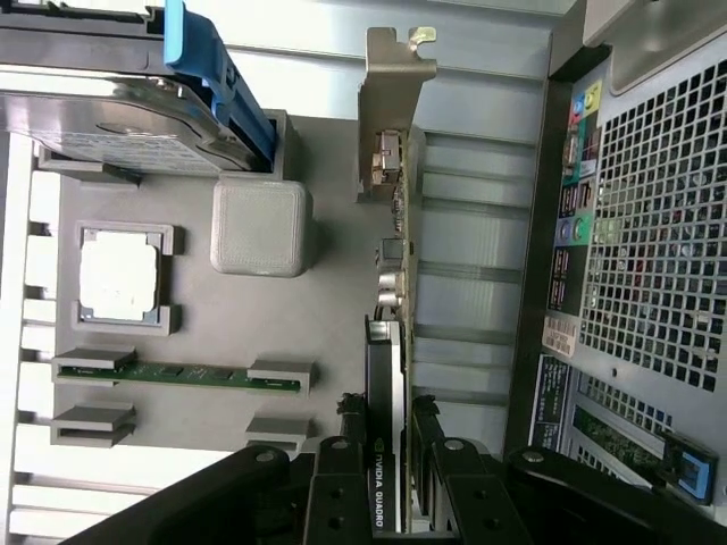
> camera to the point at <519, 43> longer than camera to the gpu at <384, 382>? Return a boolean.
true
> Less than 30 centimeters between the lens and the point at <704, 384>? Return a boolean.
true
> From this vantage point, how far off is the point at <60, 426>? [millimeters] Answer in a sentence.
The range from the camera to the point at <60, 426> is 261 millimeters.
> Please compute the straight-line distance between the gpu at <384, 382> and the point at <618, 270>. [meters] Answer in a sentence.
The distance from the gpu at <384, 382> to the point at <618, 270> is 0.125 meters.
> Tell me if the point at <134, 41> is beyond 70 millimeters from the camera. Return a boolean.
true
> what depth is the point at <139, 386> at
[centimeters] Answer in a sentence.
Along the camera's viewing axis, the point at <139, 386> is 28.5 centimeters out.
